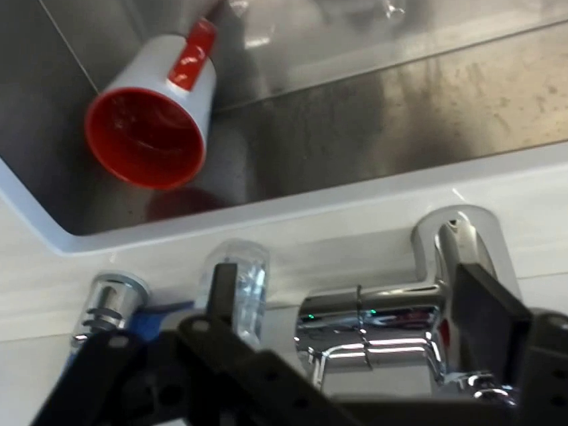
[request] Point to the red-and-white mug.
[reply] (148, 126)
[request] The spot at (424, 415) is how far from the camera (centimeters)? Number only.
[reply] 9.3
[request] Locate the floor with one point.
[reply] Can't see any floor.
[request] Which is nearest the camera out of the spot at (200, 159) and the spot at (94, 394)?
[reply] spot at (94, 394)
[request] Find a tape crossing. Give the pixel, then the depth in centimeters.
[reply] Not visible.
